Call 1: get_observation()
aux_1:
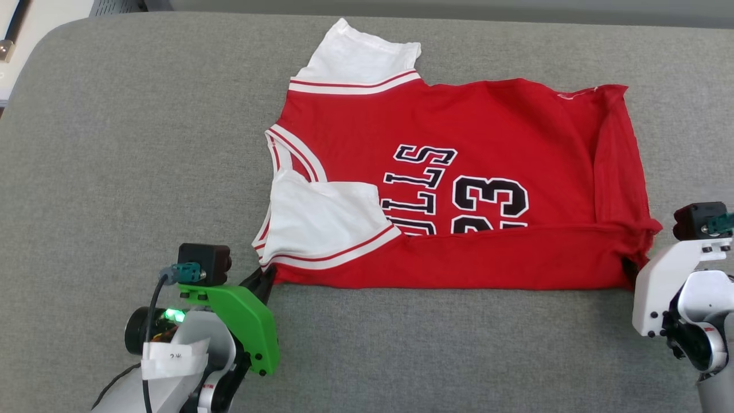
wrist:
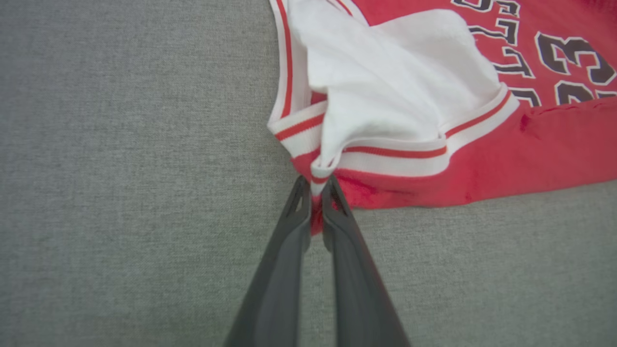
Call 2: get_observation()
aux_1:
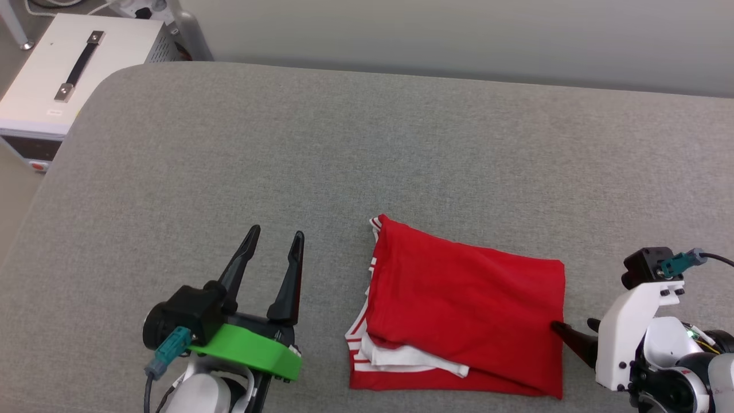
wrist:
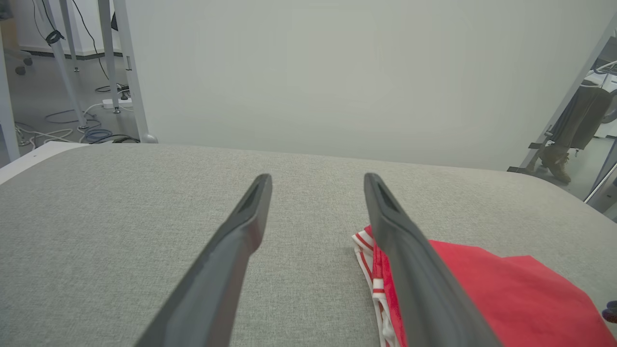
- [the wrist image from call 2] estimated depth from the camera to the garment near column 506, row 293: 19.5 centimetres
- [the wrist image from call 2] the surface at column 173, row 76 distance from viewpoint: 60.1 centimetres
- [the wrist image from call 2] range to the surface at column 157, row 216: 26.8 centimetres
